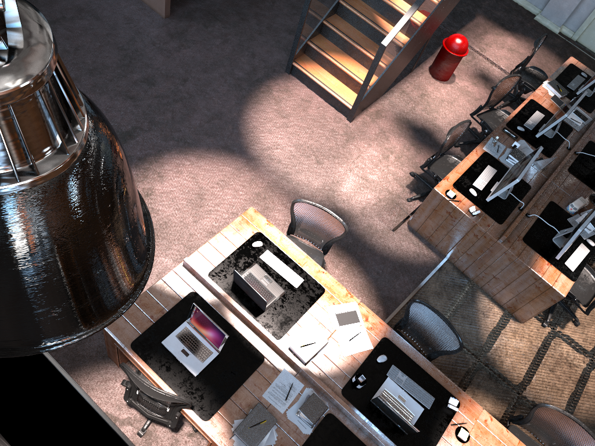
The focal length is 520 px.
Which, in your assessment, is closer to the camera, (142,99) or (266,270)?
(266,270)

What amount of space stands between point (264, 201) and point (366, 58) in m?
2.54

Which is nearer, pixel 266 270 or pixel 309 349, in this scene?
pixel 309 349

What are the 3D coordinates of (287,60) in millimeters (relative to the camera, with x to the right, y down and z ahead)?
(-137, -2327, 7383)

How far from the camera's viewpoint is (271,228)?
4884mm

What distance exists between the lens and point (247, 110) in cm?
665

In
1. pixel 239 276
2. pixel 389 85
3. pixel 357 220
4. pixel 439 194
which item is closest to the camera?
pixel 239 276

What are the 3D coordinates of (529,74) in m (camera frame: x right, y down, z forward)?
(3.54, -2.27, 7.85)

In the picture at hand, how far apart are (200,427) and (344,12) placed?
18.4 ft

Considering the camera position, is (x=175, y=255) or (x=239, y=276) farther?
(x=175, y=255)

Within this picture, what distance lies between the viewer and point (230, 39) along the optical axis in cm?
733

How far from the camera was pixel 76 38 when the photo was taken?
21.7ft

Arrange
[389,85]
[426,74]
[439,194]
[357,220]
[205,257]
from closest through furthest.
[205,257], [439,194], [357,220], [389,85], [426,74]

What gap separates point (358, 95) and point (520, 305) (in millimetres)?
3195

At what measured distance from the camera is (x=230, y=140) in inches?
249

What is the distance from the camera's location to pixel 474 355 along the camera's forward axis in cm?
553

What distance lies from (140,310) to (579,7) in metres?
9.39

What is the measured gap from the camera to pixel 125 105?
6213 mm

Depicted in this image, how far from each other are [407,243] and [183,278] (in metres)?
2.87

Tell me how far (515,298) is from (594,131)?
2.89 m

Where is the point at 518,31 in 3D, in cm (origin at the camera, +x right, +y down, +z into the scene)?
(400, -348, 935)

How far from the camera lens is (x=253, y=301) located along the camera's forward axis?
4429 millimetres

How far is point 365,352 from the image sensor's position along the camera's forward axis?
4434 mm
